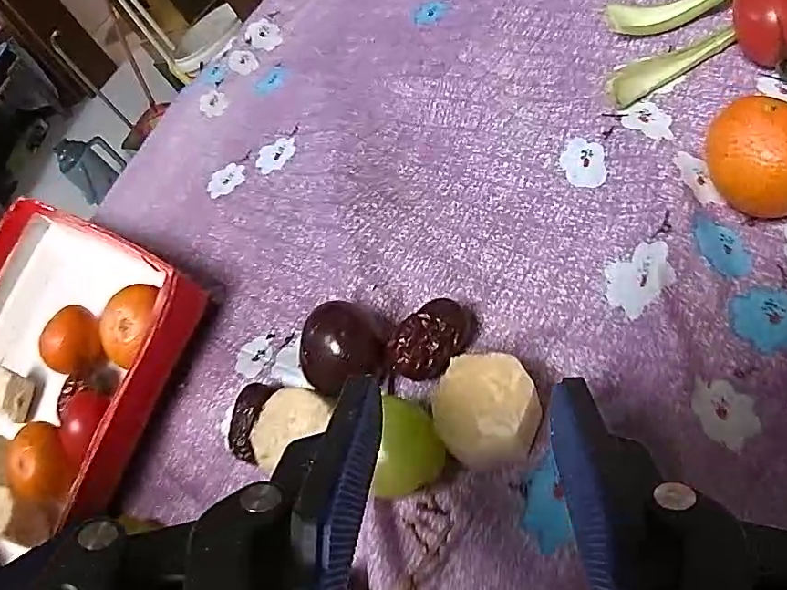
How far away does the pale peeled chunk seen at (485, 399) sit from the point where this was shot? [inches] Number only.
5.3
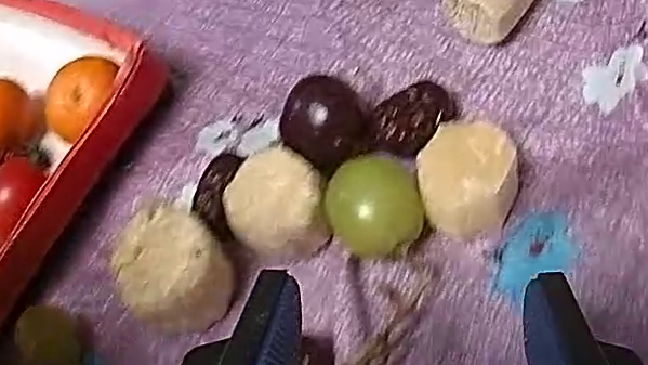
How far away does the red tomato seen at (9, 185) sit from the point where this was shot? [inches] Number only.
8.0
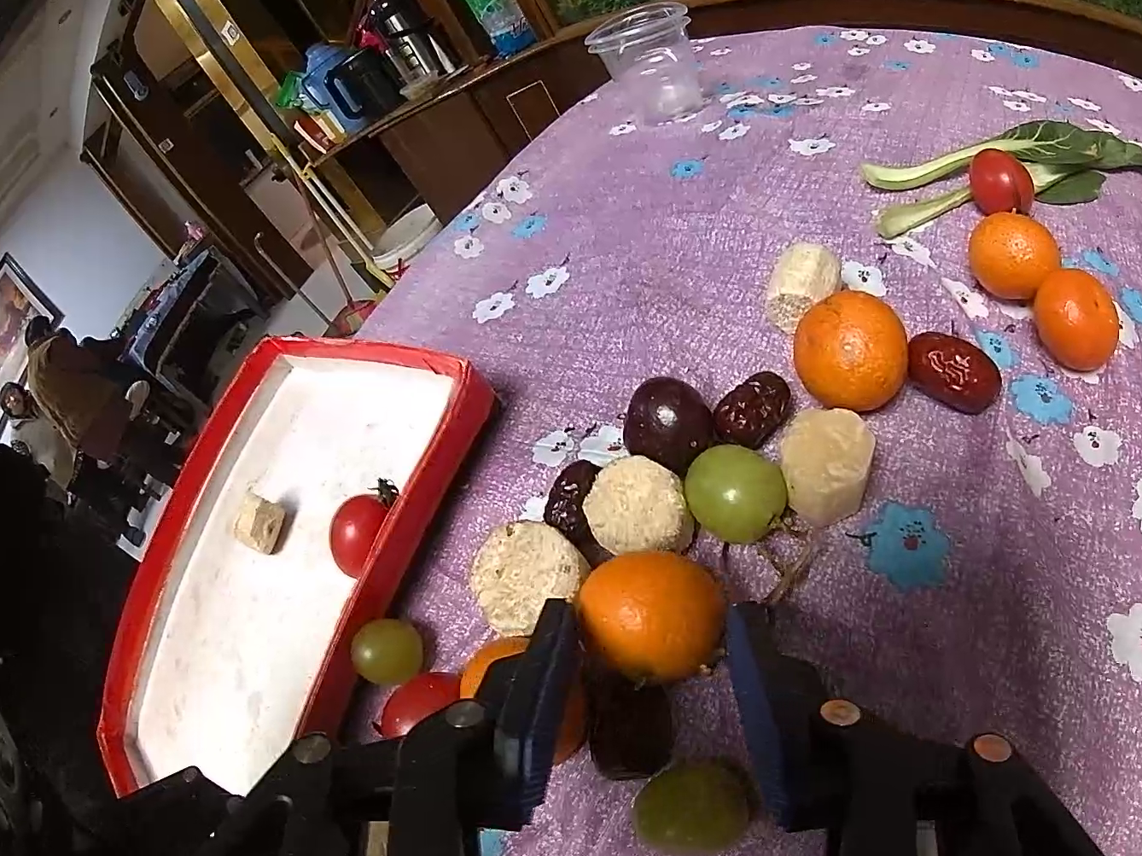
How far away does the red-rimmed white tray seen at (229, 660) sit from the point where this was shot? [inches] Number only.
7.4
